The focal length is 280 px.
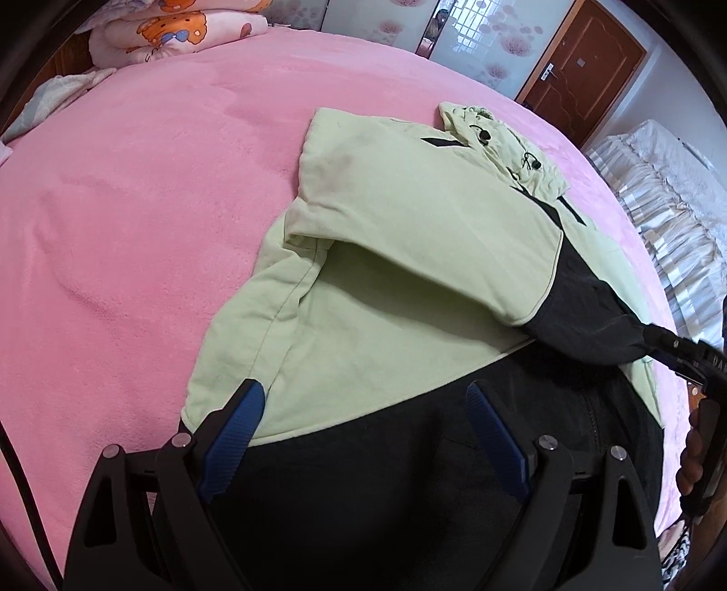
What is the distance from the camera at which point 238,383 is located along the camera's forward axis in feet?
0.368

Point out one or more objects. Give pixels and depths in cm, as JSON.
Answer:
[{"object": "green-and-black jacket", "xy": [409, 237], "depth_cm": 15.4}, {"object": "pink blanket", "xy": [136, 227], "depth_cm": 15.2}]

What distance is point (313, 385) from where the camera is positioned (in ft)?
0.416

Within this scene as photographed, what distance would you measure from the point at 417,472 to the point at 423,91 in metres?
0.702

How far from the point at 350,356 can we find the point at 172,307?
0.103m

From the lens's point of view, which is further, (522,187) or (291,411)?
(522,187)

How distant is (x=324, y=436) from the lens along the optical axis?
0.116m

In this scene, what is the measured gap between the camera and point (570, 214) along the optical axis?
0.331 metres

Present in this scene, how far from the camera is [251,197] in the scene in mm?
195

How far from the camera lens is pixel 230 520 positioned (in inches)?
3.31

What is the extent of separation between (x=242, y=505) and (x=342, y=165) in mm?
209

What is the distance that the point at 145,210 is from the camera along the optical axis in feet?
0.530

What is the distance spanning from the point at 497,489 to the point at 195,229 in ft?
0.832

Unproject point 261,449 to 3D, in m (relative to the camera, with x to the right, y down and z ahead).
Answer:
(-0.044, 0.062, 0.105)

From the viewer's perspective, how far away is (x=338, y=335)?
14.2 cm

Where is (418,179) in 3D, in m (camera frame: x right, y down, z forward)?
(0.040, -0.092, 0.185)

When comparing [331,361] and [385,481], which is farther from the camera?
[331,361]

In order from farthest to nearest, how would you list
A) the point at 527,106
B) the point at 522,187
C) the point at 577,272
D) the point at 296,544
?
the point at 527,106 → the point at 522,187 → the point at 577,272 → the point at 296,544
